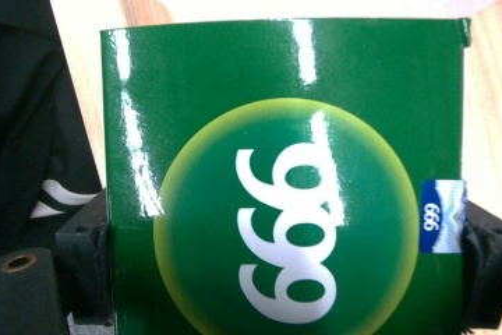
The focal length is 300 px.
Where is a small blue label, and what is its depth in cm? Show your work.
Pixel: (444, 191)
Edges: (442, 180), (442, 253)
Apparent span = 253 - 180 = 73 px
Actual span ~ 1.6 cm
Depth = focal length * actual span / apparent span = 300 * 1.6 / 73 = 6.6 cm
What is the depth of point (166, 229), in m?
0.07
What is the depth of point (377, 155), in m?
0.06
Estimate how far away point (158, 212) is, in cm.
6.6
